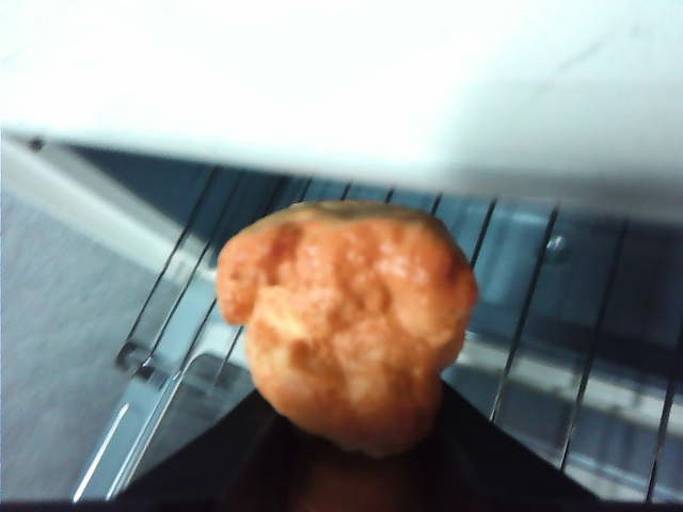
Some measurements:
The breadth of the bread at (348,315) is about 0.045 meters.
From where the picture was taken, the bread at (348,315) is about 0.079 meters away.
